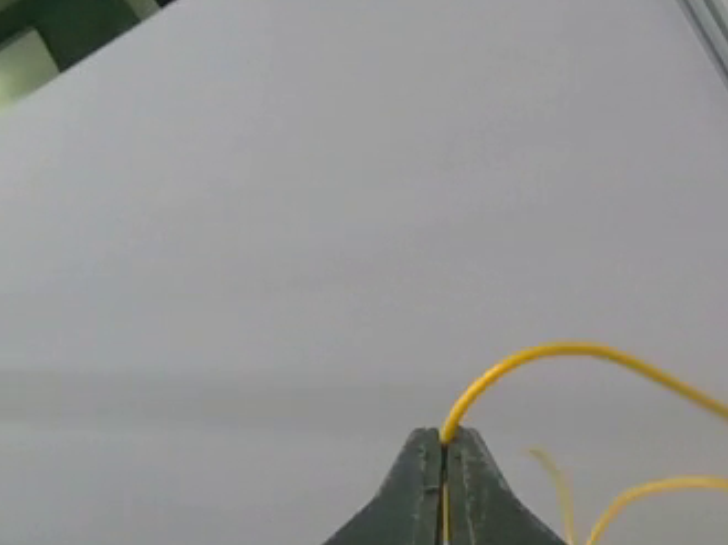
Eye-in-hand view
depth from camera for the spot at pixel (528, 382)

The camera is 0.918m from the spot at pixel (528, 382).

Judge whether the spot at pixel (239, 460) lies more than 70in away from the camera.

nope

